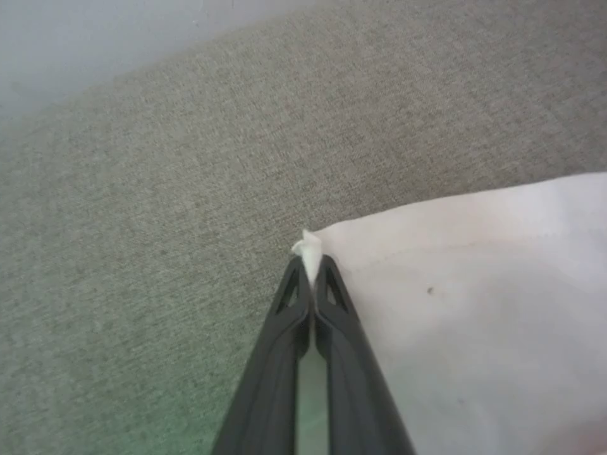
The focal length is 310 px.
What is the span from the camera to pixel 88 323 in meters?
0.118

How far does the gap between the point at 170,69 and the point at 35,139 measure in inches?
2.87

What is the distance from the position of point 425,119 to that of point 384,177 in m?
0.036

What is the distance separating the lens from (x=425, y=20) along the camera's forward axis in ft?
0.522

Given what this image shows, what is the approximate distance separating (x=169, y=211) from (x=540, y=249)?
0.461ft

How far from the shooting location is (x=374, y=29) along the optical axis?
0.159 meters

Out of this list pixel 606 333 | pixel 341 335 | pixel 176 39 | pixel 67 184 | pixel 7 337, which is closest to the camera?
pixel 341 335

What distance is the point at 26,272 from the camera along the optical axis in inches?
5.05

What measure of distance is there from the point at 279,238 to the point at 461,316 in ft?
0.226

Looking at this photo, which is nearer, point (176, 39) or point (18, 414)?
point (18, 414)

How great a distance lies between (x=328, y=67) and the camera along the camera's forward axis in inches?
5.98

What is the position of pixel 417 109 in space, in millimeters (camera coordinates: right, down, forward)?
(51, -53, 137)

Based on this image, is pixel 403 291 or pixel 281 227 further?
pixel 281 227

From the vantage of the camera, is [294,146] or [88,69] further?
[88,69]

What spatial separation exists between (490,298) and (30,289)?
0.556 feet

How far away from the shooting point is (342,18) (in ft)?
0.539

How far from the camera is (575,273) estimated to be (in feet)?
0.326

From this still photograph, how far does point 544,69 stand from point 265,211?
0.150m

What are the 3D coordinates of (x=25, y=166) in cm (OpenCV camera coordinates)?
(-12.9, -2.8, 14.9)

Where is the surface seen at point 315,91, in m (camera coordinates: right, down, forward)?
(0.005, -0.064, 0.147)

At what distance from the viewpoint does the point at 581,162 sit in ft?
0.395

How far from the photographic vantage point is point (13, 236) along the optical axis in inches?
5.31

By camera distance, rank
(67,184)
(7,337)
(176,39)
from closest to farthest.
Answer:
(7,337) → (67,184) → (176,39)
